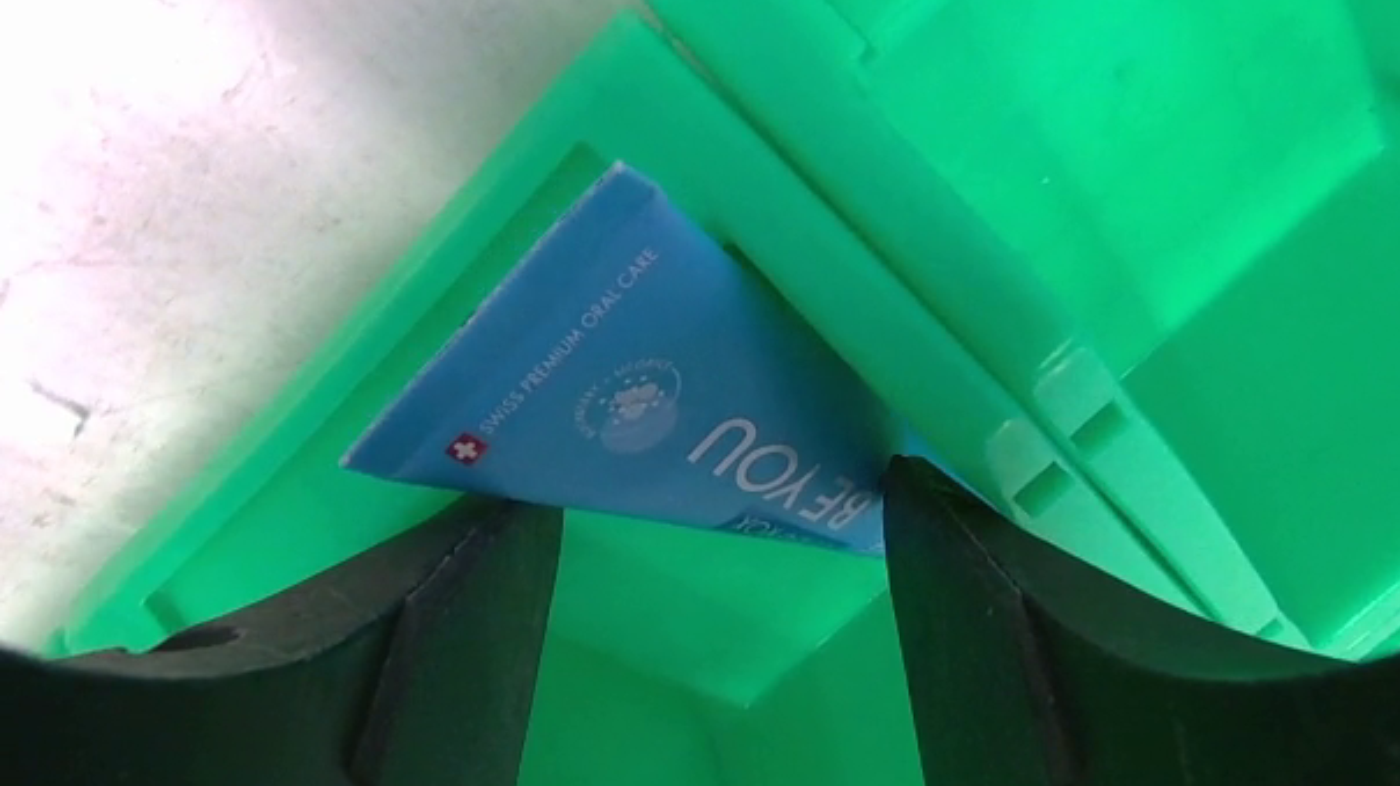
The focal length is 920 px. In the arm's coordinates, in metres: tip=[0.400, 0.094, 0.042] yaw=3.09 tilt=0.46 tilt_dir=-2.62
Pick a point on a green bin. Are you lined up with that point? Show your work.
Green bin: at (1113, 84)
Spot straight below the gripper: (719, 473)
Gap right in the picture ≈ 0.095 m
Gap up in the picture ≈ 0.043 m
Picture right, in the arm's axes = (cos(yaw), sin(yaw)) = (cos(3.09), sin(3.09)) = (-0.999, 0.052)
Picture up, in the arm's axes = (-sin(yaw), cos(yaw)) = (-0.052, -0.999)
Move = gap right × picture right + gap up × picture up = 0.095 × (-0.999, 0.052) + 0.043 × (-0.052, -0.999) = (-0.097, -0.038) m
New position = tip + move = (0.400, 0.094) + (-0.097, -0.038) = (0.303, 0.056) m
Distance to move = √((-0.097)² + (-0.038)²) = 0.104 m
Lined up (within 0.02 m)? 0.104 ≥ 0.02, so no
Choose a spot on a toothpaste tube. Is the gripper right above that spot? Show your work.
Toothpaste tube: at (615, 411)
Spot straight below the gripper: (719, 473)
Gap right in the picture ≈ -0.021 m
Gap up in the picture ≈ 0.035 m
Picture right, in the arm's axes = (cos(yaw), sin(yaw)) = (cos(3.09), sin(3.09)) = (-0.999, 0.052)
Picture up, in the arm's axes = (-sin(yaw), cos(yaw)) = (-0.052, -0.999)
Move = gap right × picture right + gap up × picture up = -0.021 × (-0.999, 0.052) + 0.035 × (-0.052, -0.999) = (0.019, -0.036) m
New position = tip + move = (0.400, 0.094) + (0.019, -0.036) = (0.419, 0.058) m
Distance to move = √(0.019² + (-0.036)²) = 0.041 m
Lined up (within 0.02 m)? 0.041 ≥ 0.02, so no
